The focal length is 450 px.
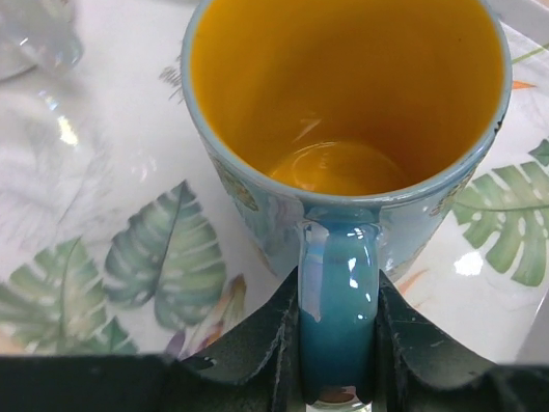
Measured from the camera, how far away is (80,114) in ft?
0.801

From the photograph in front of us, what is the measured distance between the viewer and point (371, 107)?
0.174 metres

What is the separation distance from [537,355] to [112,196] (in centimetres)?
21.8

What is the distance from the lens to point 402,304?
0.106 meters

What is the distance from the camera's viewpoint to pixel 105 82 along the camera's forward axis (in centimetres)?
25.0

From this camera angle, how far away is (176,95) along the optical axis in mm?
247

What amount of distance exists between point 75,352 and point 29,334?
19 millimetres

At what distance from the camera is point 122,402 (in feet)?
0.110

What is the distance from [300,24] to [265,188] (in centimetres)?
7.0

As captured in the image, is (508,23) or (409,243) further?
(508,23)

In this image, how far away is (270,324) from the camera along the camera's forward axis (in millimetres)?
97

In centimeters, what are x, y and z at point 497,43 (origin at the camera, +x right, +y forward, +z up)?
(5.7, 10.8, 4.2)

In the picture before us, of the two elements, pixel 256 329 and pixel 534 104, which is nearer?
pixel 256 329

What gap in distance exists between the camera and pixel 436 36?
130mm

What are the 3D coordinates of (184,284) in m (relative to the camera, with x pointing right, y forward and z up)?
(-0.041, 0.214, -0.037)

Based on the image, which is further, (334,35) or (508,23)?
(508,23)

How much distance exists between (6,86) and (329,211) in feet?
0.723

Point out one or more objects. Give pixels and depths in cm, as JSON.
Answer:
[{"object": "blue mug", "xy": [348, 107], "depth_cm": 17.8}]
